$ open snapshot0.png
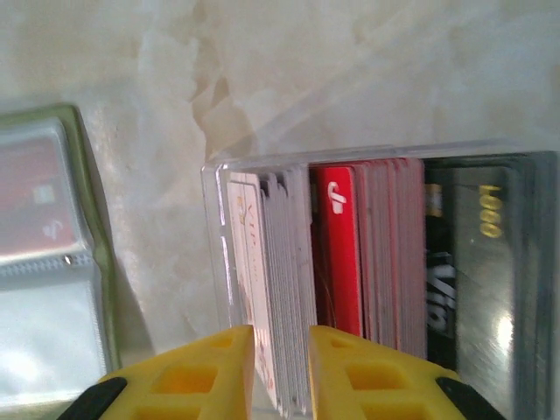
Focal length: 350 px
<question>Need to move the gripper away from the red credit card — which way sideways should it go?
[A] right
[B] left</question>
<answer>A</answer>
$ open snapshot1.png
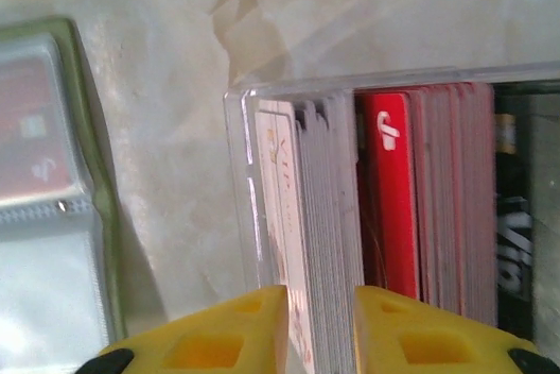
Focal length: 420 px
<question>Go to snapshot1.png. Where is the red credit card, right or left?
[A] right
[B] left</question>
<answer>B</answer>
